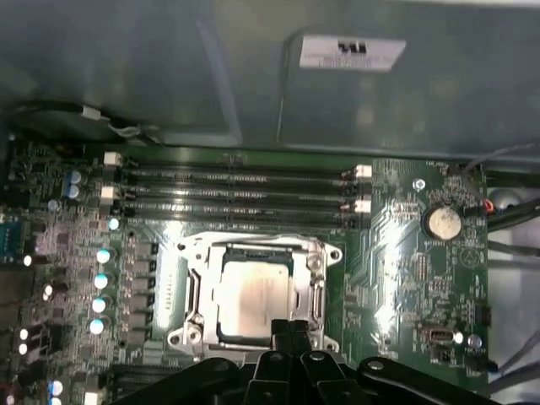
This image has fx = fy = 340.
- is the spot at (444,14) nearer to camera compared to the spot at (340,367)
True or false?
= True.
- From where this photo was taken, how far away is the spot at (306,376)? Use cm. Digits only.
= 10.4
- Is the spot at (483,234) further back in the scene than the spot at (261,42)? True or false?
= True.
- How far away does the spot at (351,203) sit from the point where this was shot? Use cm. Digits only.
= 19.9
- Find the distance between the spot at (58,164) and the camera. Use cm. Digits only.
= 21.0
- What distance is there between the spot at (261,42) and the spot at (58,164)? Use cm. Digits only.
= 17.2
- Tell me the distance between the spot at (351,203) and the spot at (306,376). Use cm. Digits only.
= 11.6
